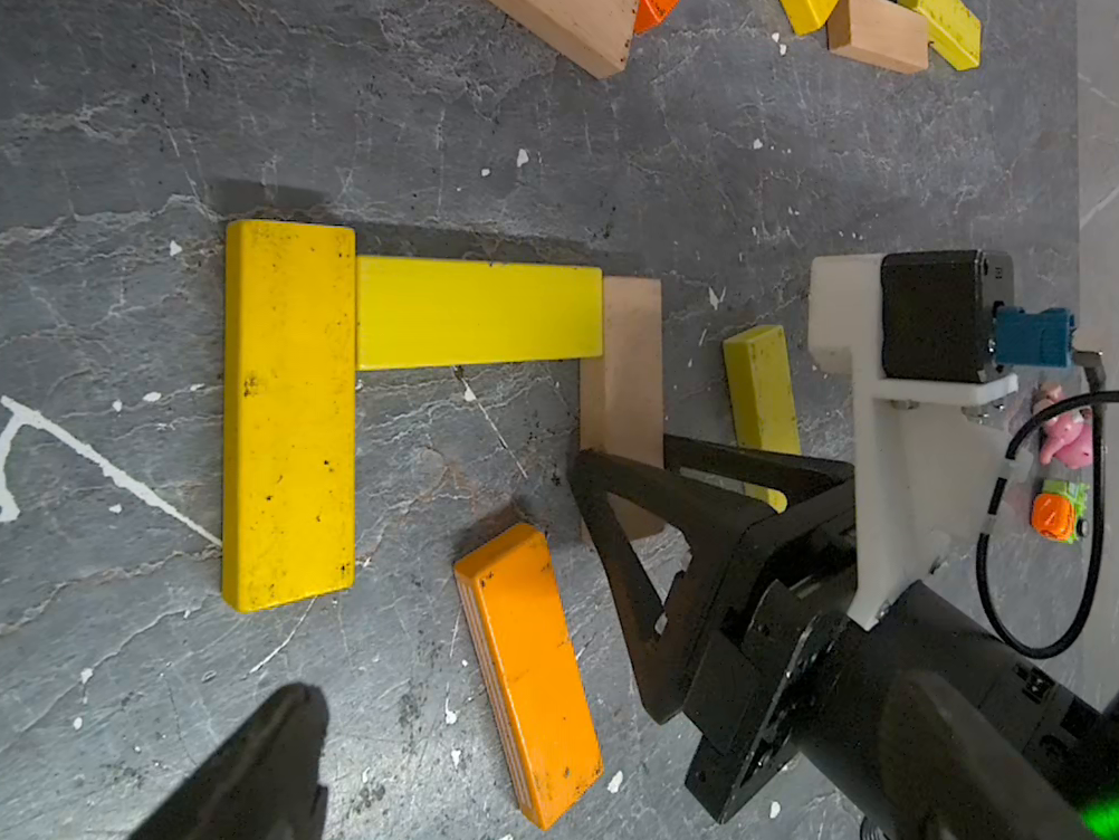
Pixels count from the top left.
For a two-finger grasp, how wide is the orange block seen at (x=532, y=670)? Answer: About 3.1 centimetres.
What's the physical length of the orange block seen at (x=532, y=670)? Answer: About 9.0 centimetres.
Work out how far the orange block seen at (x=532, y=670) is from the camera's viewpoint. Answer: About 23.7 centimetres.
